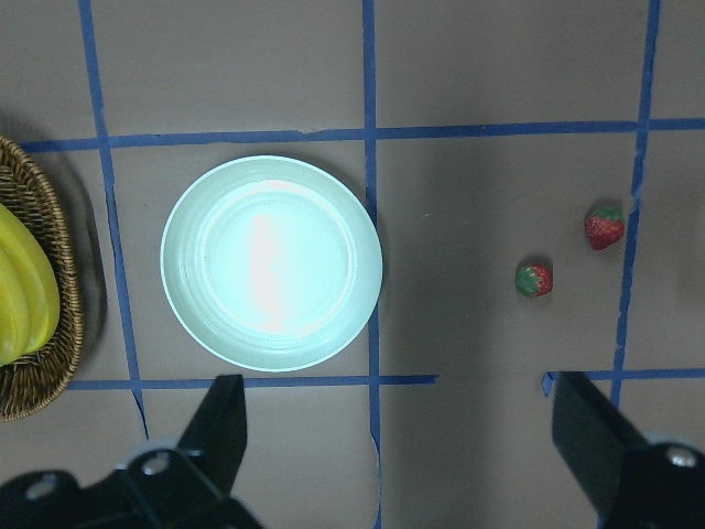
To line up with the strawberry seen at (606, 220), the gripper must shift right.
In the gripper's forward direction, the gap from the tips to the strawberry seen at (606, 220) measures 0.295 m.
